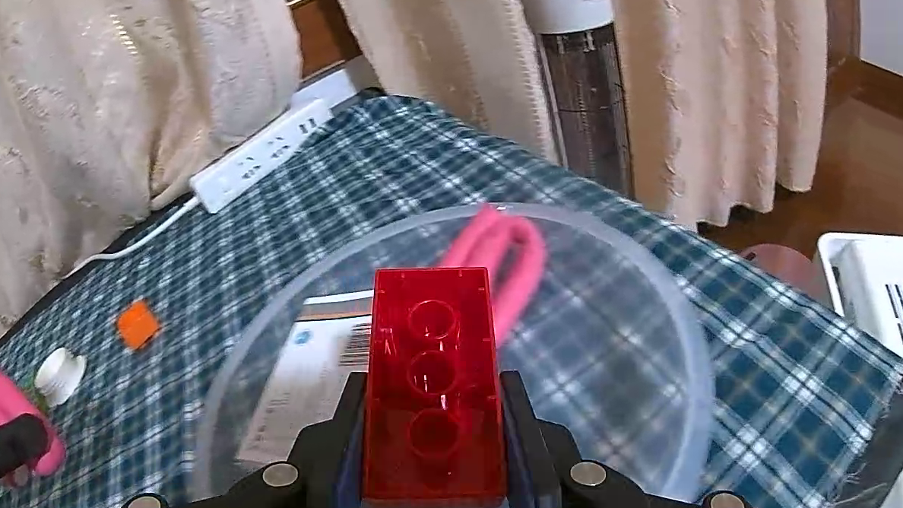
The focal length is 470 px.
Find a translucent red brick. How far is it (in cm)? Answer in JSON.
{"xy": [433, 398], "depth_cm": 10.5}
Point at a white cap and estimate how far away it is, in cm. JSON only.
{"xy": [58, 376], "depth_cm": 31.4}
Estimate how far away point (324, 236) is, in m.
0.353
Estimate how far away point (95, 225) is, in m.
0.508
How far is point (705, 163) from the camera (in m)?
0.975
